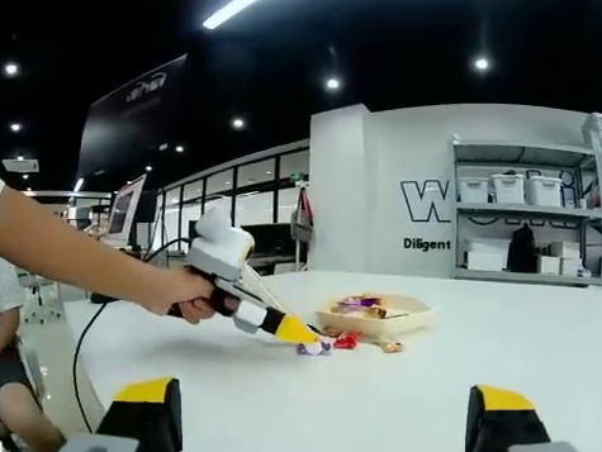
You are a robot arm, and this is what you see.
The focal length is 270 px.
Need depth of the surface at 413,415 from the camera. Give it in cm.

15.8 cm

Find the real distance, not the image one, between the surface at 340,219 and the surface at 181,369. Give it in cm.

262.4 cm

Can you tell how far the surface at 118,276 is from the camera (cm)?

25.2 cm

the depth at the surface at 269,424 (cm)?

15.9 cm

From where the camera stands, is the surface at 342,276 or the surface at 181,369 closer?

the surface at 181,369

